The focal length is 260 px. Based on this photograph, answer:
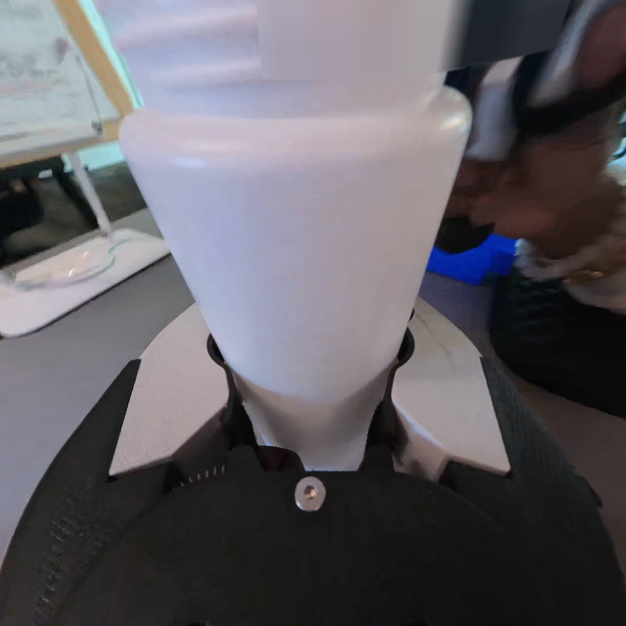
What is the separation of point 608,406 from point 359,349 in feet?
0.789

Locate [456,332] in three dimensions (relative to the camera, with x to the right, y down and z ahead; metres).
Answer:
(0.053, 0.007, 0.096)

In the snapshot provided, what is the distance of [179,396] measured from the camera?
7.3 centimetres

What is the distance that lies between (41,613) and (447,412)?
0.084 meters

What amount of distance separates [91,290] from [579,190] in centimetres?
47.7

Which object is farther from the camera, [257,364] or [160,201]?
[257,364]

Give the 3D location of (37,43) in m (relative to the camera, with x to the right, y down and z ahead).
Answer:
(-0.293, -0.287, 0.279)

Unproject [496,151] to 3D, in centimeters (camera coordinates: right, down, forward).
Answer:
(9.4, -8.3, 13.5)

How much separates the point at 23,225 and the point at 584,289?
2074 mm

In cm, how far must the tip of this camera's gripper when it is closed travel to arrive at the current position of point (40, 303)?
38.5

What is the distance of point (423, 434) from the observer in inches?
2.49

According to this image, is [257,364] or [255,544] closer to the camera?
[255,544]

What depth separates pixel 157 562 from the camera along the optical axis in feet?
0.136

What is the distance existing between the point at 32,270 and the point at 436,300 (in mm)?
555

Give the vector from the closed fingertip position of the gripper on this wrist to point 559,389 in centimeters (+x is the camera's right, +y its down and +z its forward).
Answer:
(18.9, 6.8, 5.7)

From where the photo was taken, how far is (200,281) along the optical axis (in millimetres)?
60

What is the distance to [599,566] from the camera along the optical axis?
0.044 metres

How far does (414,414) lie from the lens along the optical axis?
6.8cm

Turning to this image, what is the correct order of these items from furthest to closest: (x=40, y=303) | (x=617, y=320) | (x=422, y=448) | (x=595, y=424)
(x=40, y=303) > (x=617, y=320) > (x=595, y=424) > (x=422, y=448)

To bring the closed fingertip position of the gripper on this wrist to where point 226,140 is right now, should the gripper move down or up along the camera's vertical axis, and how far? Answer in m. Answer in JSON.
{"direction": "up", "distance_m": 0.016}

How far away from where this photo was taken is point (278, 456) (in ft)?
0.321

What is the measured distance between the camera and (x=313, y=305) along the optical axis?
56 mm

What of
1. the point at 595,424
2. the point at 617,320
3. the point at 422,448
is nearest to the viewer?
the point at 422,448

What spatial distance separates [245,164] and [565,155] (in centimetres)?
17.2

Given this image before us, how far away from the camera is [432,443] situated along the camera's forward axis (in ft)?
0.202

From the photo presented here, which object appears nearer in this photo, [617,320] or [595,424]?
[595,424]

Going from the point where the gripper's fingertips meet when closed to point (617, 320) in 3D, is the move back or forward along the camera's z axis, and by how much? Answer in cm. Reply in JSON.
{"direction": "forward", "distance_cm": 8.6}
